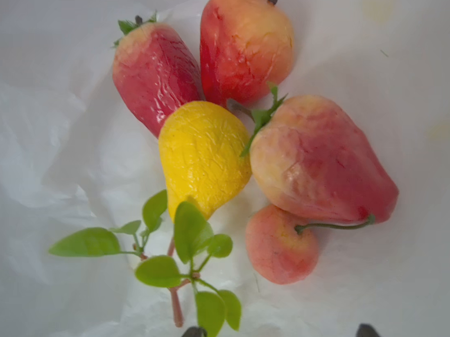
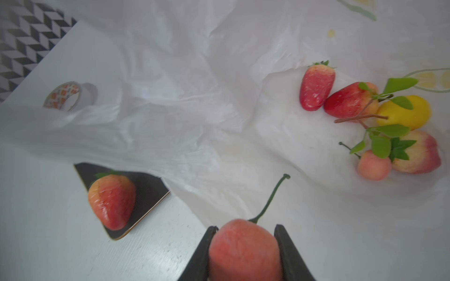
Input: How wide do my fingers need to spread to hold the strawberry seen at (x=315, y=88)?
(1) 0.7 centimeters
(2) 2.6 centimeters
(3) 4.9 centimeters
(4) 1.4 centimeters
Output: (3)
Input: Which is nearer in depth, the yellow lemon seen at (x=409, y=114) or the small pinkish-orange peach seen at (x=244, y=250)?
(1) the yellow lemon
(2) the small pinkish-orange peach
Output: (2)
